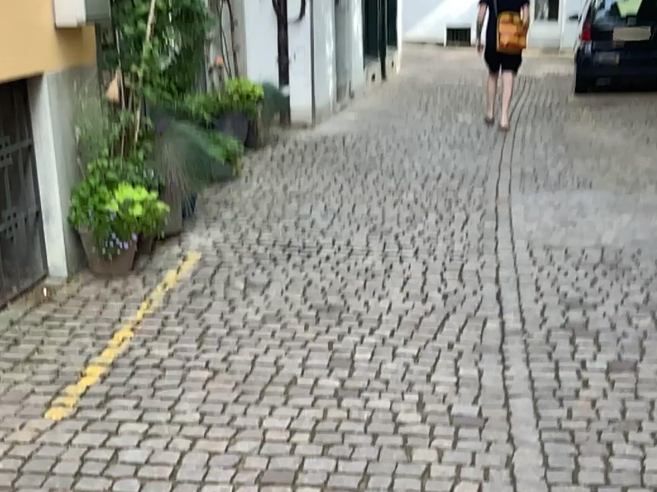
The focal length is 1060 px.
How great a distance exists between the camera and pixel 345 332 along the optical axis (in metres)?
4.46

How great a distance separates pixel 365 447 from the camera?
11.0 ft

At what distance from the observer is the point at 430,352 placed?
422 centimetres

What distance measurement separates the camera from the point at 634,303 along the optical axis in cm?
480

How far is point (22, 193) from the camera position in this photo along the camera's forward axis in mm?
4911

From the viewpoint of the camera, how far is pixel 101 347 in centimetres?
427

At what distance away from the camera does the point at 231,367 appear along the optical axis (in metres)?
4.05
